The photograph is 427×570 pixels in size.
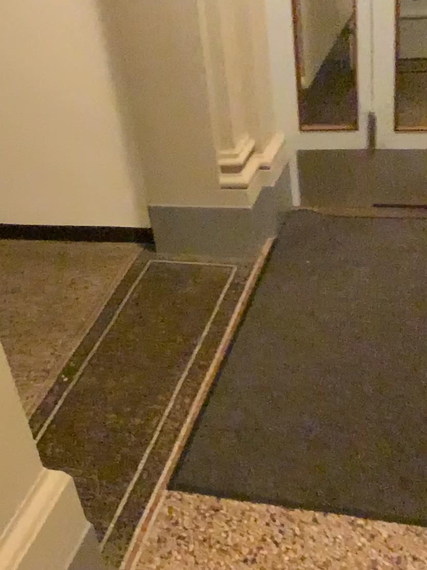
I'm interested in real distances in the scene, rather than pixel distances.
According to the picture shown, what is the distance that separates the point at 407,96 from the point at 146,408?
2400 millimetres

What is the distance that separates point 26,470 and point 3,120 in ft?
8.19

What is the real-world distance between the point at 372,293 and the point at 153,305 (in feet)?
3.28

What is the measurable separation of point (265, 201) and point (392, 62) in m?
0.88

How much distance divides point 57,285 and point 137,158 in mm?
748

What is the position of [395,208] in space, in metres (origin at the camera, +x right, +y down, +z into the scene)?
(0.92, -0.38, 4.23)

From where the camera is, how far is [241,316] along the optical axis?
144 inches

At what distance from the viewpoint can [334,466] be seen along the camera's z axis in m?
2.80

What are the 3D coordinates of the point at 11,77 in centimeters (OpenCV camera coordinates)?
(-99, -101, 402)

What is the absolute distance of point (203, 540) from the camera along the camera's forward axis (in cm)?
261

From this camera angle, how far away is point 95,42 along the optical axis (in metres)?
3.80

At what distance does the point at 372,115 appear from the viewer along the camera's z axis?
4.06m

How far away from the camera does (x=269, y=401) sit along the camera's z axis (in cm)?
314

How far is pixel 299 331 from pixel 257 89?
3.99ft

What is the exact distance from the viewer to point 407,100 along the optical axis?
14.7 feet

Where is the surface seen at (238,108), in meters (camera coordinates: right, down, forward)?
(0.11, -0.83, 3.96)

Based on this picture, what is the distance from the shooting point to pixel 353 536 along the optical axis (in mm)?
2553

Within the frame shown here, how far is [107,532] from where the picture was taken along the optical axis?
8.68 feet
